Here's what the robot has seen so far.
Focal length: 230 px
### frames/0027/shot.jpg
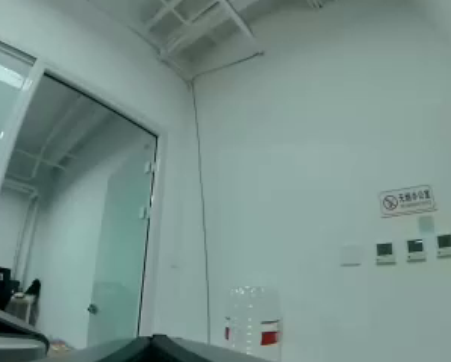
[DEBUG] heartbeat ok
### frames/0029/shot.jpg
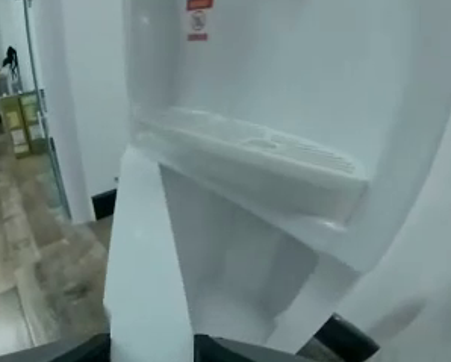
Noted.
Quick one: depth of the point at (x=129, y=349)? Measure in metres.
0.08 m.
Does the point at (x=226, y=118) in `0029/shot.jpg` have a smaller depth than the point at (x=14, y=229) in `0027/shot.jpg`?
Yes.
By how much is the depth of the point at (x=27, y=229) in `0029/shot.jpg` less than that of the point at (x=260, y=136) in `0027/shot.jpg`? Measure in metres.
0.91 m.
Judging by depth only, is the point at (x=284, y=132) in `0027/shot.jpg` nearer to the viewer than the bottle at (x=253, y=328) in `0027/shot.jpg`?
No.
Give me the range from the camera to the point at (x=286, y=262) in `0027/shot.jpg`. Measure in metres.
1.15 m.
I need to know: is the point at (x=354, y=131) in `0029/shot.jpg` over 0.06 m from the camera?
Yes.
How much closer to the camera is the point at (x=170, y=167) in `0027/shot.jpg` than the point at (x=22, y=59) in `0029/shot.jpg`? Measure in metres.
0.50 m.
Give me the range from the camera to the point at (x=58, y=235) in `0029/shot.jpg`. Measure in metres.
0.63 m.
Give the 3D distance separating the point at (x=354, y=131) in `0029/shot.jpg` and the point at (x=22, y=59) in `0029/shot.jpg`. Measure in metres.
3.65 m.
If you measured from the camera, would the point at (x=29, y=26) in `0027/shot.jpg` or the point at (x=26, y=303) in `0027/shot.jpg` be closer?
The point at (x=29, y=26) in `0027/shot.jpg`.
